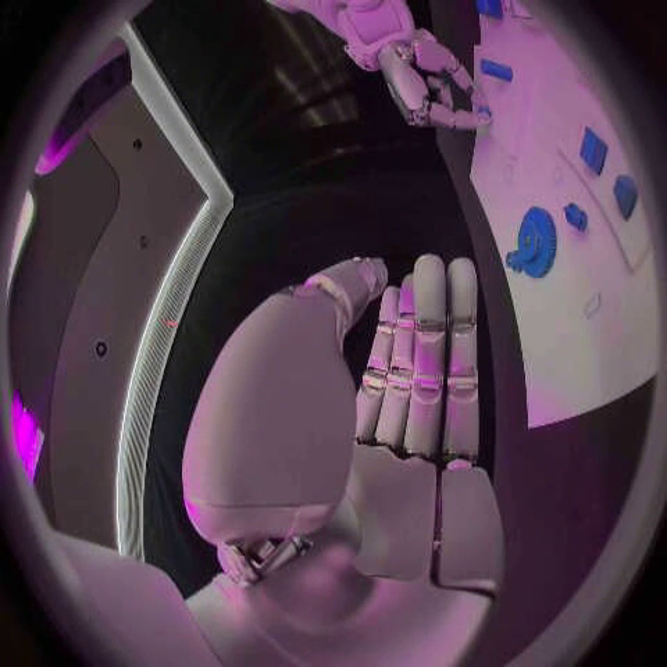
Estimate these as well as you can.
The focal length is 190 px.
direct distance the spot at pixel 200,242–the spot at pixel 285,145 (inches) = 39
the spot at pixel 193,249 to the spot at pixel 313,191 depth separation (inches) = 11
the spot at pixel 252,210 distance from viewpoint (inches) = 51
